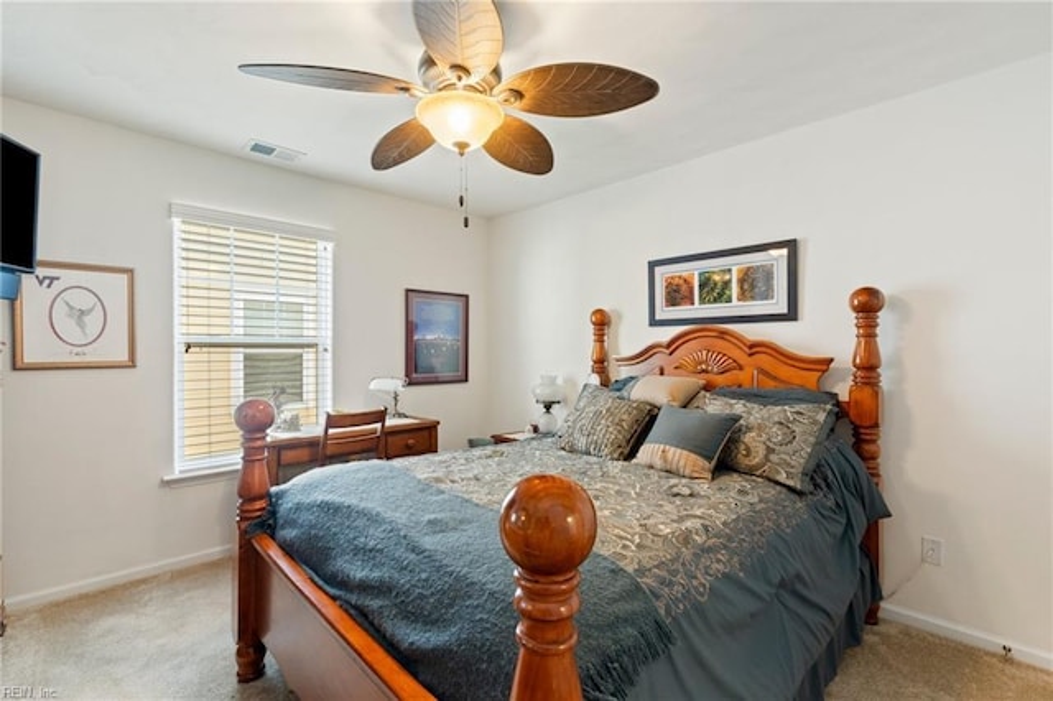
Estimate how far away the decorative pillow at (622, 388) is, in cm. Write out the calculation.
Edges: (609, 388), (639, 376)
Actual size ≈ 20.1 cm
Apparent size = sqrt((639 - 609)^2 + (388 - 376)^2) = 32 px
Focal length ≈ 500 px
Depth = focal length * actual size / apparent size = 500 * 20.1 / 32 = 314.1 cm
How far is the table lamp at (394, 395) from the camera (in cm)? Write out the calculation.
Edges: (394, 376), (394, 417)
Actual size ≈ 29.3 cm
Apparent size = 417 - 376 = 41 px
Depth = focal length * actual size / apparent size = 500 * 29.3 / 41 = 357.3 cm
